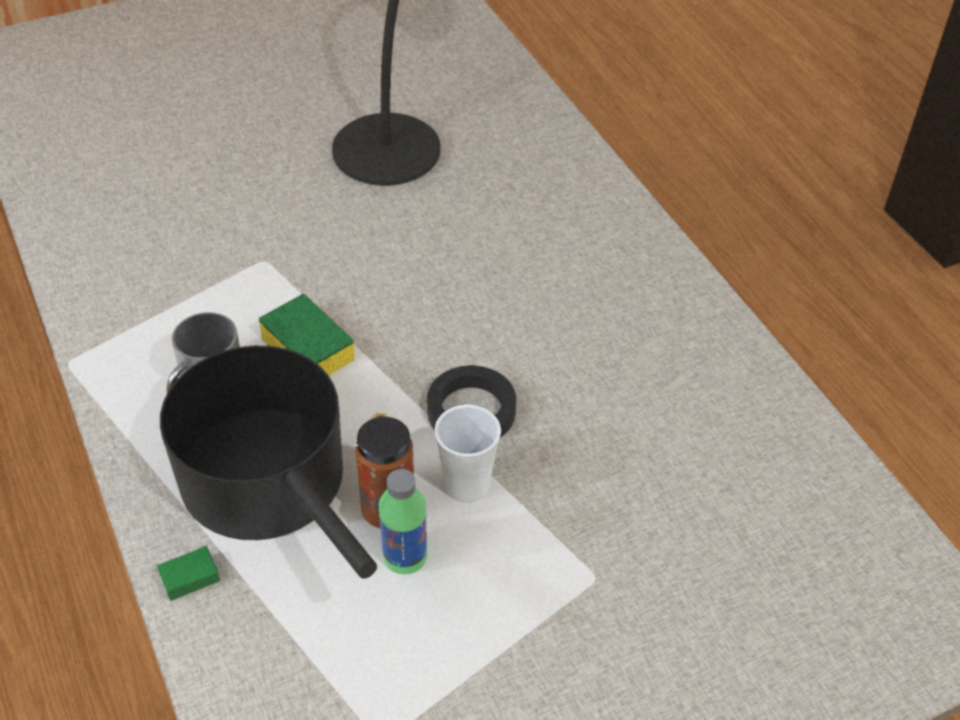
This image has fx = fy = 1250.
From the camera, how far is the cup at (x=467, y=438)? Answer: About 1.46m.
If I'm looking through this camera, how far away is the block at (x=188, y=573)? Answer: About 1.37m.
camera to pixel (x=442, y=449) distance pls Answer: About 1.40m.
